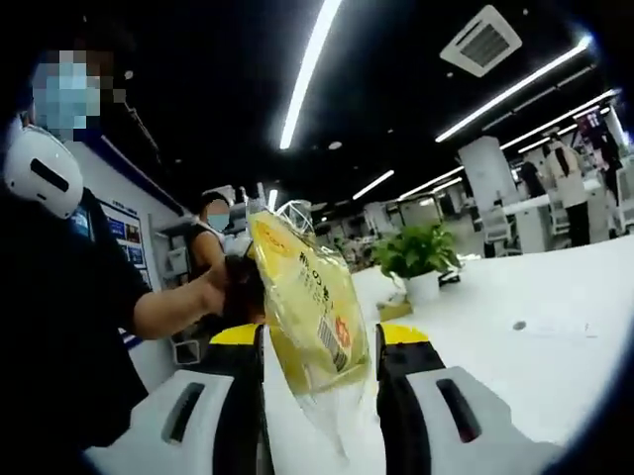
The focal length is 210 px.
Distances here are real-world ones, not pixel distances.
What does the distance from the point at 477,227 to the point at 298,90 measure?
470.5 cm

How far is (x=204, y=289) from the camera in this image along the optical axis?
233 millimetres

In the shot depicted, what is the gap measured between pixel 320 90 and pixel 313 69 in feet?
2.436

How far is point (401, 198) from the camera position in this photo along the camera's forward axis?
201.50 inches

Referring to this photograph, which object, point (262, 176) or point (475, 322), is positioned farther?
point (262, 176)

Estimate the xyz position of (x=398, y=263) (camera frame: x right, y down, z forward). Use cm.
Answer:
(29.7, 11.1, 73.1)

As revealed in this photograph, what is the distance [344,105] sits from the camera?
2.539 meters

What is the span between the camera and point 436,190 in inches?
186.53

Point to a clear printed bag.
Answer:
(309, 312)

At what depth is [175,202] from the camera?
2793 millimetres

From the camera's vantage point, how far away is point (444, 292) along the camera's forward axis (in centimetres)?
73.1

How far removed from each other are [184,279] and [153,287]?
0.415 metres

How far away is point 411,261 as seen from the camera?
2.099ft

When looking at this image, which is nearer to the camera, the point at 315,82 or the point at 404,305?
the point at 404,305

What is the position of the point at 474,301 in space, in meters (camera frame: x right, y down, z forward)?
(0.527, 0.229, 0.539)

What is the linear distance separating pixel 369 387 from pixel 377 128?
12.030ft

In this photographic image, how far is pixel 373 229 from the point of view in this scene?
5352 mm

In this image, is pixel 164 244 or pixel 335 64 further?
pixel 164 244

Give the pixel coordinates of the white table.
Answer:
(515, 346)
